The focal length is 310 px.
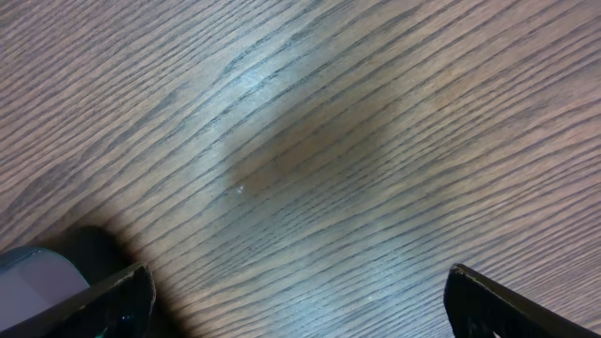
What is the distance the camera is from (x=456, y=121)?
186 millimetres

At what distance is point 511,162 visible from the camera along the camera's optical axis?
0.192 m

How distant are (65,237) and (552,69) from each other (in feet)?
1.011

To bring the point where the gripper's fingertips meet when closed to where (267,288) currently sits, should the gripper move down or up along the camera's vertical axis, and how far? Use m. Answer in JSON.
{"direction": "down", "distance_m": 0.050}

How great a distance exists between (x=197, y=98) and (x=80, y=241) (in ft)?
0.361

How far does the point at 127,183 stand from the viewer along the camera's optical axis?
19.6 cm

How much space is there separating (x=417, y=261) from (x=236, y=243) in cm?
12.4

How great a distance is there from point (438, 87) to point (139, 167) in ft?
0.628

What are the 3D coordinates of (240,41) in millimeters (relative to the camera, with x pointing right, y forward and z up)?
(-33, 176, 73)

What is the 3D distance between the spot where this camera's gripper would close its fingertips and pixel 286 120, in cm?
11.2

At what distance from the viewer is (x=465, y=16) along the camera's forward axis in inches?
6.79

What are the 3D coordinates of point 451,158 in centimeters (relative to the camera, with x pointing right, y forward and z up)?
(9.7, 19.1, 0.6)

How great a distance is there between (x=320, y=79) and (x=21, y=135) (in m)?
0.190

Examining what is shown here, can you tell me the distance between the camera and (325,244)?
8.07 inches

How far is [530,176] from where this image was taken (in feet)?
0.636

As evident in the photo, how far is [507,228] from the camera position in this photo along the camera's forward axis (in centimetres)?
20.2

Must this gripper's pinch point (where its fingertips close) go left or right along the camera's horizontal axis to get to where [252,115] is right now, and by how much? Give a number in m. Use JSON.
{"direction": "left", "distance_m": 0.028}

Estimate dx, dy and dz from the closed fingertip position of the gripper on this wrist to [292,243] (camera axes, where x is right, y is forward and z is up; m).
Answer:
(-0.003, 0.110, -0.016)

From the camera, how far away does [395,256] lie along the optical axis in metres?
0.207

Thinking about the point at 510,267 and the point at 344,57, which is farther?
the point at 510,267

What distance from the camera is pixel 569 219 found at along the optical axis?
20.0 centimetres

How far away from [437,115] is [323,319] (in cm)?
16.0

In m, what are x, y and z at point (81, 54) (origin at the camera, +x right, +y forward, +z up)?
(-0.128, 0.178, 0.067)

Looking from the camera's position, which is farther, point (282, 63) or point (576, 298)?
point (576, 298)
